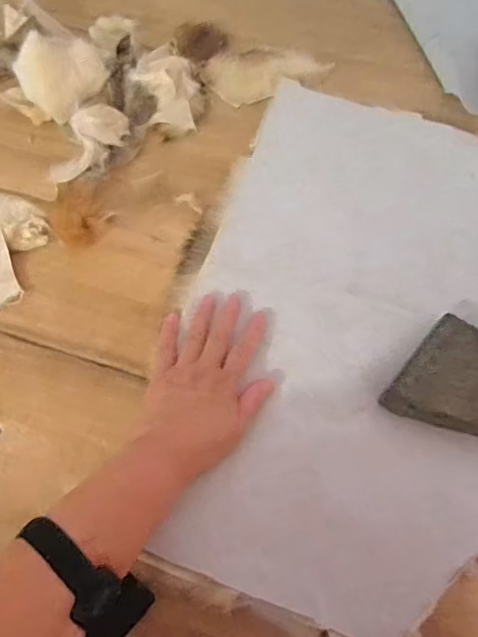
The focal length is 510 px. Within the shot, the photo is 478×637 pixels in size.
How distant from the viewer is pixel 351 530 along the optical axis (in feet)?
1.463

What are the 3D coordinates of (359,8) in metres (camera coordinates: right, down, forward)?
(0.166, -0.430, 0.696)

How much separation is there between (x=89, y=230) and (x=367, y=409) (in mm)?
329

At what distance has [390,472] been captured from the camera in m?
0.463

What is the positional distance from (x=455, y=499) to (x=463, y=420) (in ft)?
0.229

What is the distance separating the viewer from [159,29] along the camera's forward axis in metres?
0.679

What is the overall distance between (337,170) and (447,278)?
0.174m

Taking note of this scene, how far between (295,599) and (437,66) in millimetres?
654

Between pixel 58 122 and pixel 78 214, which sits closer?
pixel 78 214

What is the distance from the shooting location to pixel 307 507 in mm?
447

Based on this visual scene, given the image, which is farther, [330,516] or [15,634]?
[330,516]

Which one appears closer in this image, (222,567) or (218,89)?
(222,567)

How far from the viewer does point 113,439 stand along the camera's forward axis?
0.468 m

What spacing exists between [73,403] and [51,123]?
13.50 inches

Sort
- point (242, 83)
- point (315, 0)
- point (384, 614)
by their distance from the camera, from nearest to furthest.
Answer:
point (384, 614), point (242, 83), point (315, 0)

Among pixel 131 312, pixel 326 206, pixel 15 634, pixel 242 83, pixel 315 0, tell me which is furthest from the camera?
pixel 315 0

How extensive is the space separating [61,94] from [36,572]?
49.4 cm

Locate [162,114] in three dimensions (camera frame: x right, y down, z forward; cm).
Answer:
(-9.2, -24.6, 60.2)

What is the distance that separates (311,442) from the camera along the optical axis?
465 mm

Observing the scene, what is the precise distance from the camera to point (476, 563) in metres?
0.446

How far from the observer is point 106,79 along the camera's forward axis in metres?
0.597

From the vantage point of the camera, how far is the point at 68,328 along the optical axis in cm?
50.4

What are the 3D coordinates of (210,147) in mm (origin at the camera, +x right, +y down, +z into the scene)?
(-34, -204, 598)
